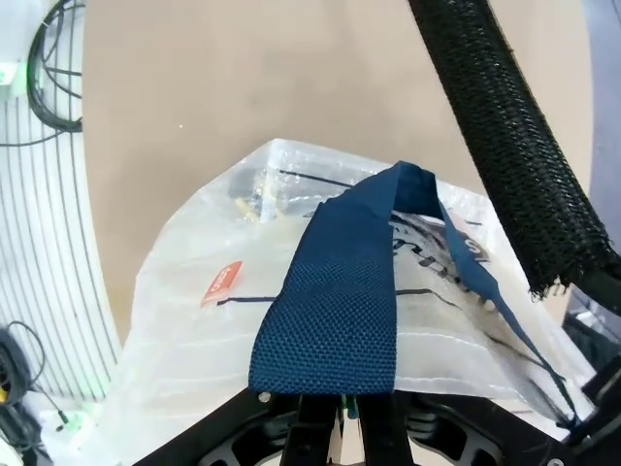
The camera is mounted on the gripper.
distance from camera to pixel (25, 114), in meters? Roughly 0.457 meters.
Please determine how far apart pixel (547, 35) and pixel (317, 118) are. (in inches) approx 11.9 inches
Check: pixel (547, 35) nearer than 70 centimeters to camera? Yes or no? Yes
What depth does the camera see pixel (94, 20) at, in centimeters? It's 28.4 centimeters away.
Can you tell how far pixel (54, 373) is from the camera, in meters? Roughly 0.574 meters from the viewpoint.
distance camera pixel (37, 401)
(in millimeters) Maybe 596 millimeters.
